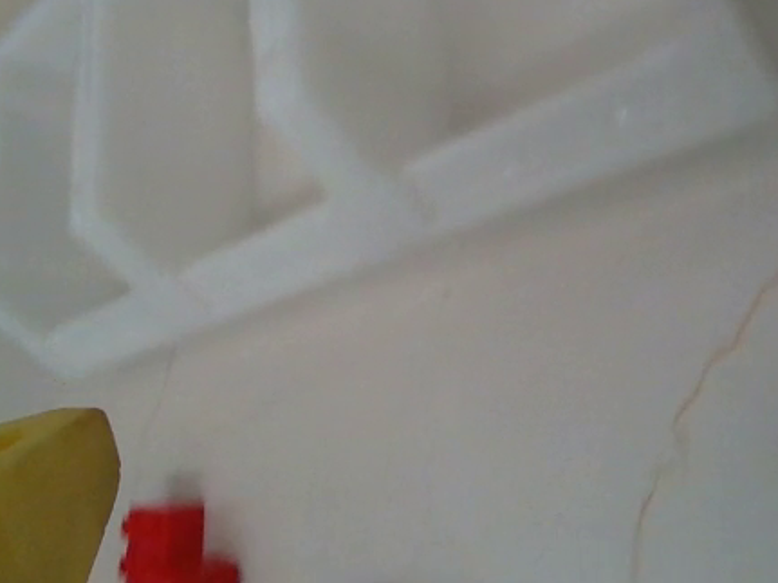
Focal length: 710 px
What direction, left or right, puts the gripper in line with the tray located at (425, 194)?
left

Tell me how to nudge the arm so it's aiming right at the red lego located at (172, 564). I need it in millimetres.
124 millimeters to the left and 204 millimeters down

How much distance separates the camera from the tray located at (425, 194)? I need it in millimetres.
204 millimeters

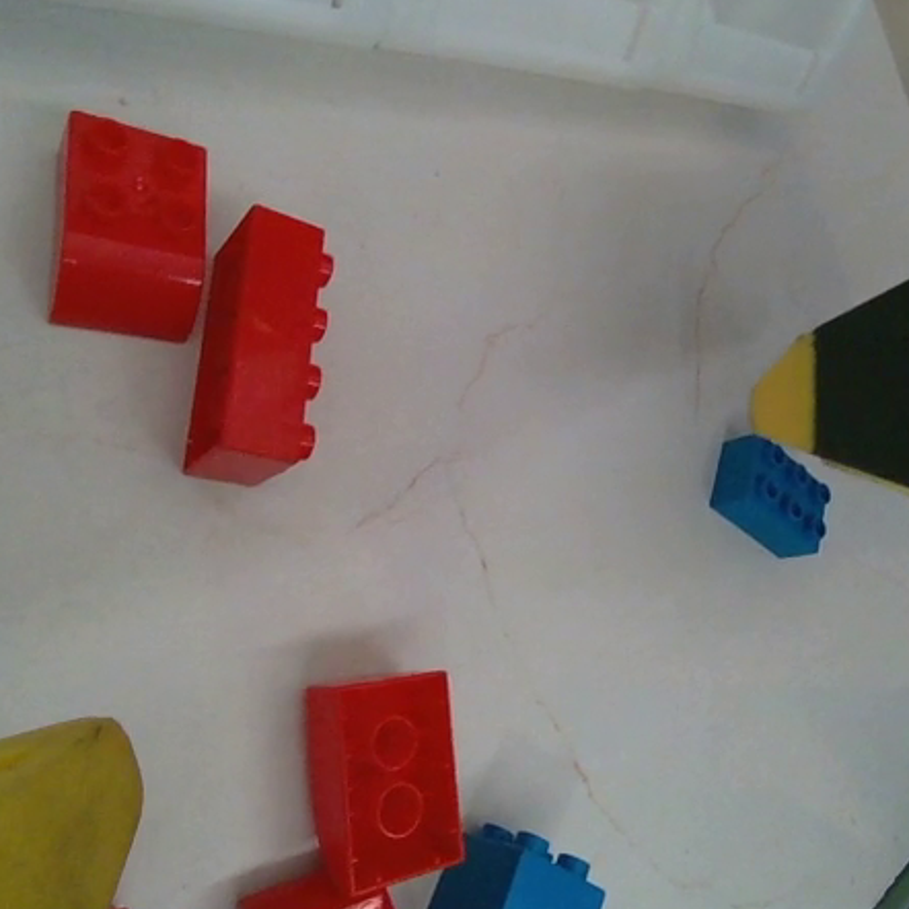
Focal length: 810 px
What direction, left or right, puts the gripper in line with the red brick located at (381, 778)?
left

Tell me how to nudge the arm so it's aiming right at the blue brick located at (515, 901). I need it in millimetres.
5 millimeters to the left and 115 millimeters down

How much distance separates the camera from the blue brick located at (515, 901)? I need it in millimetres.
201 millimeters

